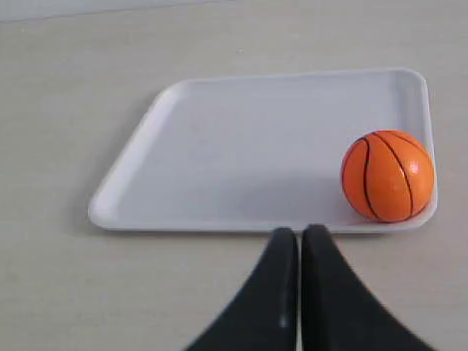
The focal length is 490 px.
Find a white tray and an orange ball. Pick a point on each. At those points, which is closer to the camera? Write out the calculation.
White tray: pixel (239, 152), depth ≈ 42.1 cm
Orange ball: pixel (389, 175), depth ≈ 29.8 cm
Comparison: 29.8 < 42.1
Answer: orange ball
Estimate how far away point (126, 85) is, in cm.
54.7
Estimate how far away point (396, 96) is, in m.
0.444
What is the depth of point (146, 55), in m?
0.594
